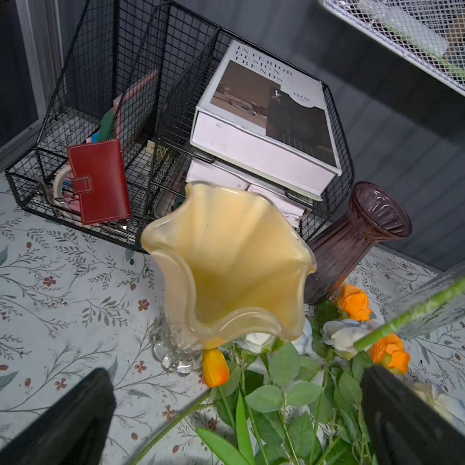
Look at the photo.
[request] In a photo editor, should I drag the dark purple vase near (358,238) right or left to bring it horizontally closer to the creamy-yellow vase near (226,261)?
A: left B: right
[reply] A
[request] On the horizontal interval spanning the centers of the creamy-yellow vase near (226,261) and the dark purple vase near (358,238), which end, left or right, is the creamy-yellow vase near (226,261) at?
A: right B: left
[reply] B
